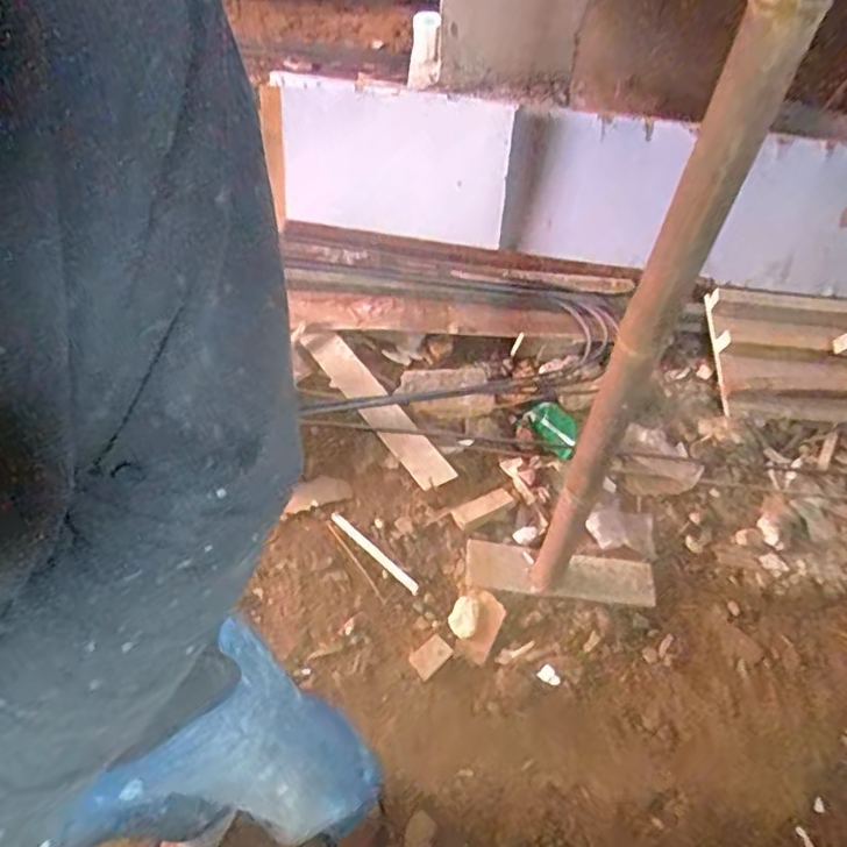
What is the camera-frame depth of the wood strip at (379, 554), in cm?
141.7
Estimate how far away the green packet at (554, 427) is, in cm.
166.4
